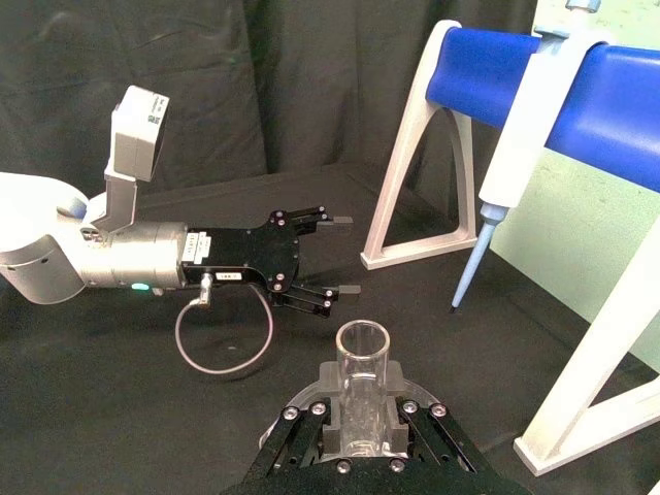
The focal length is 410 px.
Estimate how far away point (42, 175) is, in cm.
65.0
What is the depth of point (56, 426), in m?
0.335
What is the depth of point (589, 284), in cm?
74.1
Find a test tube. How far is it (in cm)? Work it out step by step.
Pixel: (363, 339)
Opposite edges: (339, 388), (386, 388)
Size in the image = 386 − 339 = 47 px
Actual size ≈ 1.6 cm
Distance from the camera = focal length × actual size ÷ size in the image = 410 × 1.6 ÷ 47 = 14.0 cm
